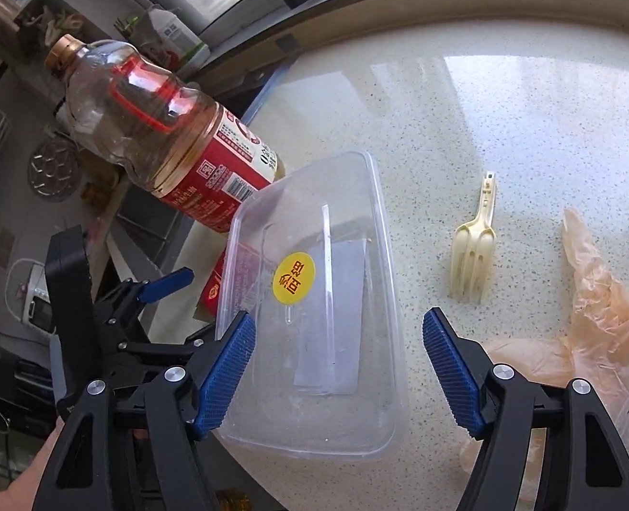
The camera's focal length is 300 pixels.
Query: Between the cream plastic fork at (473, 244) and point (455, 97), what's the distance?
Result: 14.0 cm
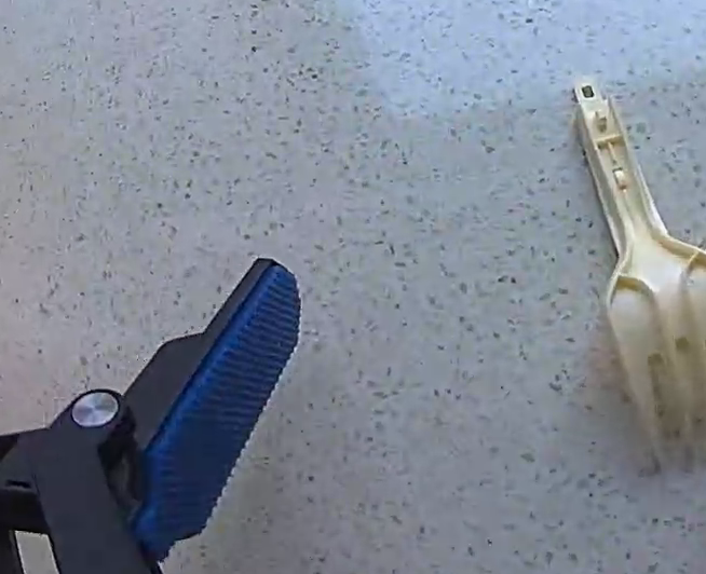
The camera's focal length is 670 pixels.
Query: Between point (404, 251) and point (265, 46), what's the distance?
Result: 6.4 cm
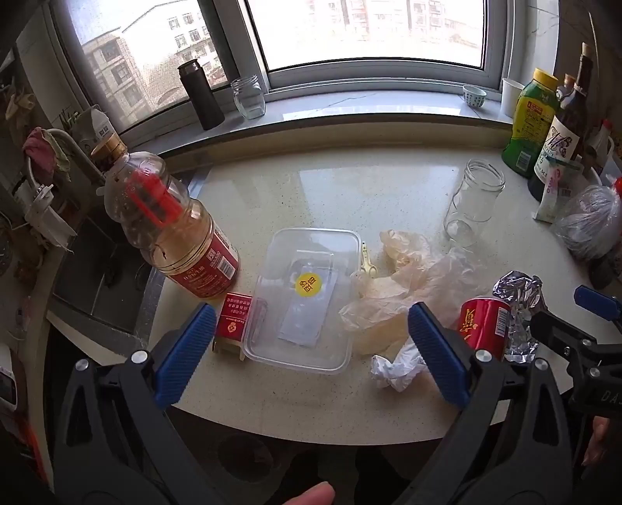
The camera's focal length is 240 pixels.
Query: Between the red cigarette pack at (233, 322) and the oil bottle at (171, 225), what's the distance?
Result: 13.5 cm
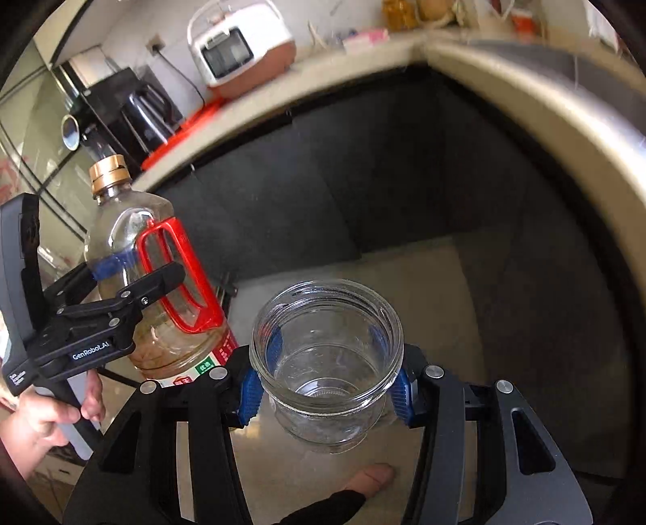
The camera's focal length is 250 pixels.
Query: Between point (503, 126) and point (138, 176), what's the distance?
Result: 95.7 cm
